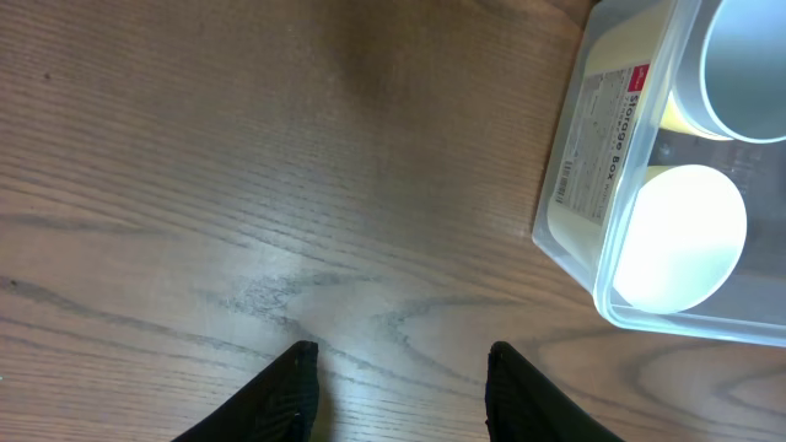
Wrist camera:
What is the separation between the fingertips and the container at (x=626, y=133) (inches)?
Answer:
6.4 inches
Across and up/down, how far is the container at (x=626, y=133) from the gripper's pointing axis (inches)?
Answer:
right: 4.3 inches, up: 1.2 inches
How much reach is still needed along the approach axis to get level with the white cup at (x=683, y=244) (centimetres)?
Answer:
10.5 centimetres
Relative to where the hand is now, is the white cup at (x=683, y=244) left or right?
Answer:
right
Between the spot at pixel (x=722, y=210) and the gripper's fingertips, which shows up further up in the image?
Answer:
the spot at pixel (x=722, y=210)
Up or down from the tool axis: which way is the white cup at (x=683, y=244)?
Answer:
down
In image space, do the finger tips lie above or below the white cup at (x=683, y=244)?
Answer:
below
